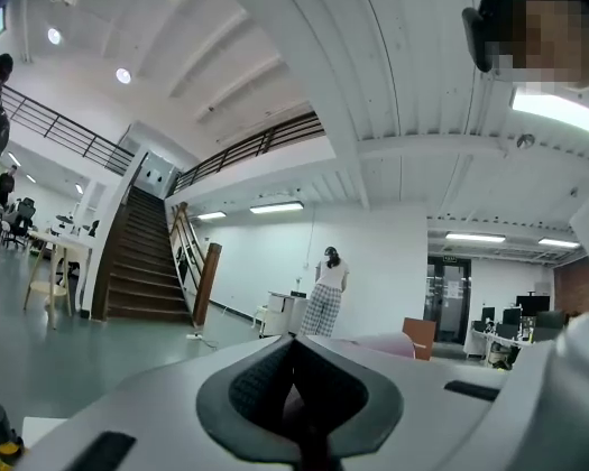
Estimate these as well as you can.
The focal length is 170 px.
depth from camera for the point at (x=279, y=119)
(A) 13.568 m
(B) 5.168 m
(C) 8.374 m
(B) 5.168 m
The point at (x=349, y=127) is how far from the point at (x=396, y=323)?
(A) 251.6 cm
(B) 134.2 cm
(A) 251.6 cm
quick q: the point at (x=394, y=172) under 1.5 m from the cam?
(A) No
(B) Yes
(A) No
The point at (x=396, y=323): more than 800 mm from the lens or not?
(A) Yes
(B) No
(A) Yes
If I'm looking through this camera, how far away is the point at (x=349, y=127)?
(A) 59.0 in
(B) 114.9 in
(A) 59.0 in
